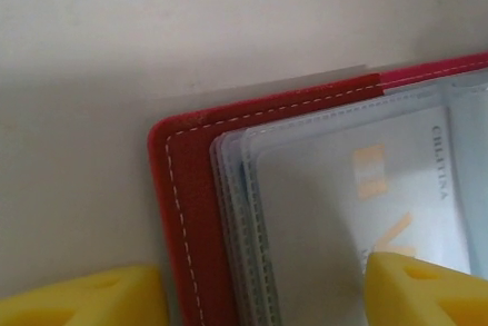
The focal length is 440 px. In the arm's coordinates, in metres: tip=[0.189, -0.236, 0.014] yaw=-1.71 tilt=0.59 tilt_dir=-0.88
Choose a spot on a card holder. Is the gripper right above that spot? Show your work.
Card holder: at (186, 213)
Spot straight below the gripper: (259, 274)
Error right in the image: about -0.017 m
Error up in the image: about 0.017 m
Image right, in the arm's axes = (cos(yaw), sin(yaw)) = (cos(-1.71), sin(-1.71)) = (-0.139, -0.990)
Image up, in the arm's axes = (-sin(yaw), cos(yaw)) = (0.990, -0.139)
Move = error right * image right + error up * image up = -0.017 * (-0.139, -0.990) + 0.017 * (0.990, -0.139) = (0.019, 0.014) m
New position = tip + move = (0.189, -0.236) + (0.019, 0.014) = (0.208, -0.222) m
Length of the move = sqrt(0.019^2 + 0.014^2) = 0.024 m
Lined up (within 0.02 m)? 0.024 >= 0.02, so no
